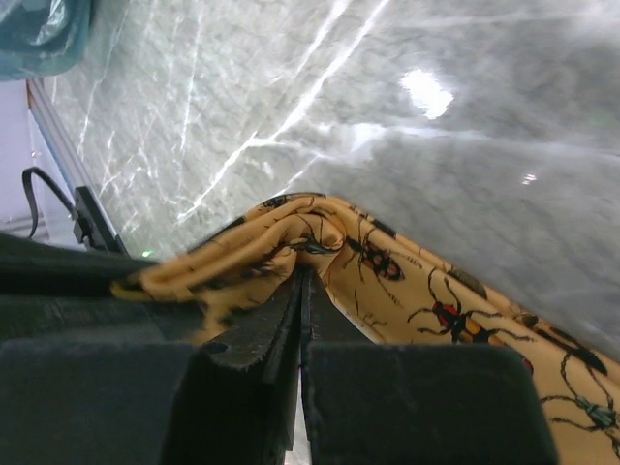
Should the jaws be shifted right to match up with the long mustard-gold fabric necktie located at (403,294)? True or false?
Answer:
true
